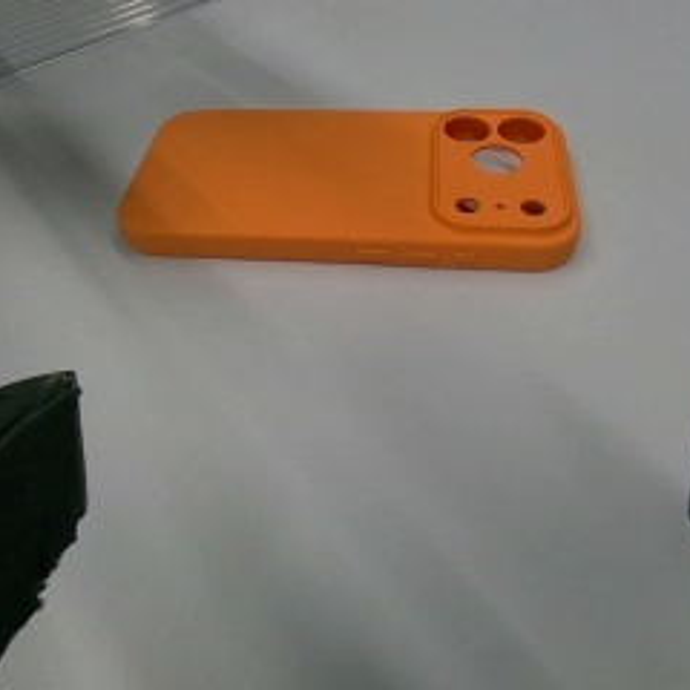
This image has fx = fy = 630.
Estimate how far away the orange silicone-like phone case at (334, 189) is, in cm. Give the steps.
Physical size: about 14.9 cm
Edge pixels: (127, 189), (573, 189)
Apparent size = 573 - 127 = 446 px
Depth = focal length * physical size / apparent size = 630 * 14.9 / 446 = 21.0 cm
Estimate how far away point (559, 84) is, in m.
0.263
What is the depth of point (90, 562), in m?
0.147
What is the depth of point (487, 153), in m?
0.215
